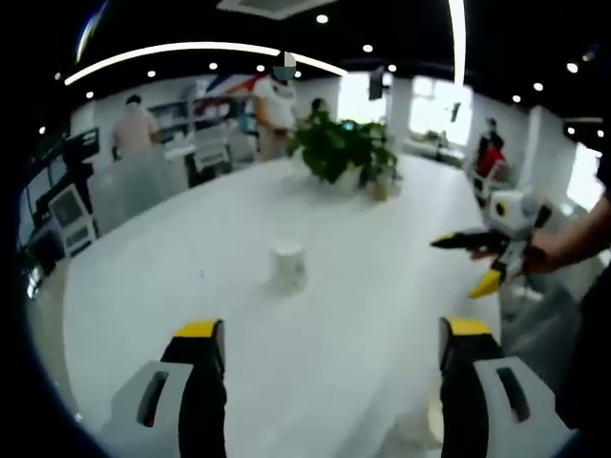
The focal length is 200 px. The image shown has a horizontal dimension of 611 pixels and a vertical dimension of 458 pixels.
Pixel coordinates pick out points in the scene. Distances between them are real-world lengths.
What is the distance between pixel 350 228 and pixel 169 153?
3030mm

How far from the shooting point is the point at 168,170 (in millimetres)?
700

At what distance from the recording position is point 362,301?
1.124 ft

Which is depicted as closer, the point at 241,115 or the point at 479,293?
the point at 479,293

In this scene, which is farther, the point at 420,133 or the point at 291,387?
the point at 420,133

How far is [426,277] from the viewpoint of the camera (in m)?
0.39

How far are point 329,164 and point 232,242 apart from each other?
0.39 meters

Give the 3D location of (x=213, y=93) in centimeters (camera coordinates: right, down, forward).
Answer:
(-273.7, -340.8, 347.2)

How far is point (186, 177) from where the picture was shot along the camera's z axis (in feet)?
6.92

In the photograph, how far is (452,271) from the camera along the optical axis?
405mm

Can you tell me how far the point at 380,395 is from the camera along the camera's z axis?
0.653ft

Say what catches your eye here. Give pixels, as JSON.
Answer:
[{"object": "white table", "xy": [143, 277]}]

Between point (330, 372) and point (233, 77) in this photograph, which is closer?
point (330, 372)

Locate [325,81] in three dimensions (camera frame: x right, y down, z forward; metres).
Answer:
(-0.033, -4.234, 4.465)

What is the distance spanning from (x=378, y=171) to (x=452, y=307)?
0.51 m

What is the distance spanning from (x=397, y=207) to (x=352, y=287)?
0.41 meters

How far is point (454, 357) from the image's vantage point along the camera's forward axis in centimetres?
6.5

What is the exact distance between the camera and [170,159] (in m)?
1.85
